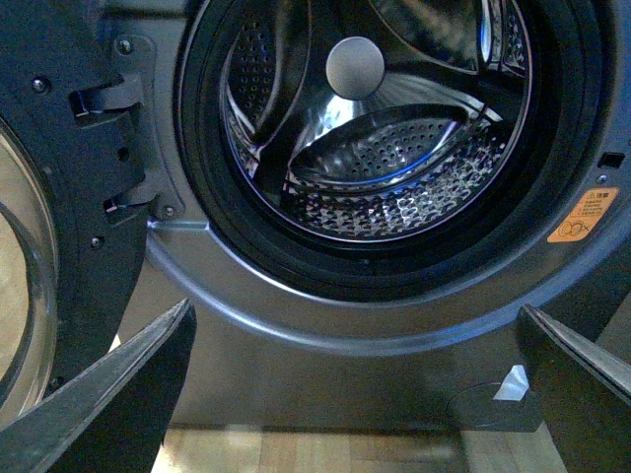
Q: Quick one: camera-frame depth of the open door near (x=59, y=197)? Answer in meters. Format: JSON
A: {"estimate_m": 0.277}
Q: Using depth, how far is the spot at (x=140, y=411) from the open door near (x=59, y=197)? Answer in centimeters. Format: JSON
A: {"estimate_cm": 25.9}
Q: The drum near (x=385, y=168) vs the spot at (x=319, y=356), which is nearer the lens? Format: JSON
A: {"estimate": "spot at (x=319, y=356)"}
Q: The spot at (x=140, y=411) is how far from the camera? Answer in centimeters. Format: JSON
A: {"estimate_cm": 7.5}
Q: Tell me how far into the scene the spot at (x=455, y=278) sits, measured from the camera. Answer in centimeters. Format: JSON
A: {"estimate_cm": 46.2}
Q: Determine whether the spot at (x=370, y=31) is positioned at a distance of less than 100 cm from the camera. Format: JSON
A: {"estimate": true}
